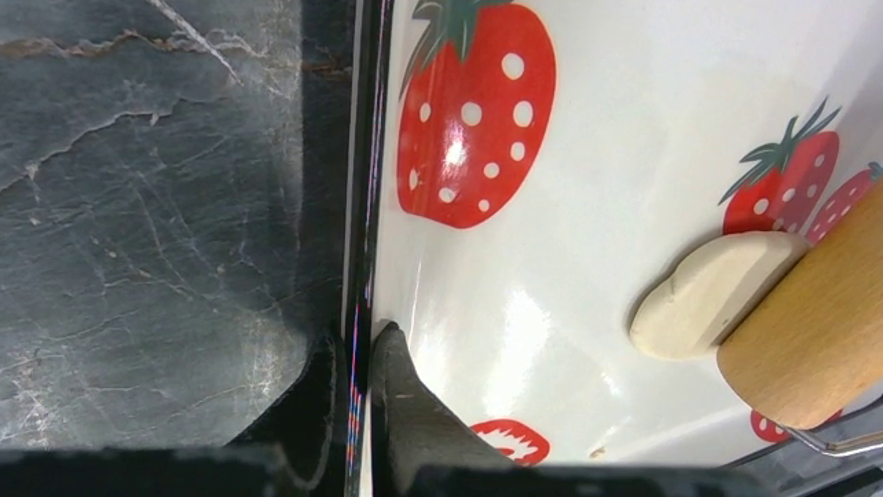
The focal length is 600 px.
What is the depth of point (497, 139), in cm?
13.8
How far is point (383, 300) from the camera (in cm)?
15.1
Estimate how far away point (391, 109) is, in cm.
12.2
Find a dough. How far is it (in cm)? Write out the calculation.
Position in the image: (698, 304)
Endpoints: (650, 354), (766, 231)
Size in the image = √((766 − 650)² + (354 − 231)²) = 169 px
Actual size ≈ 5.6 cm
Depth = focal length × actual size / size in the image = 600 × 5.6 / 169 = 19.9 cm
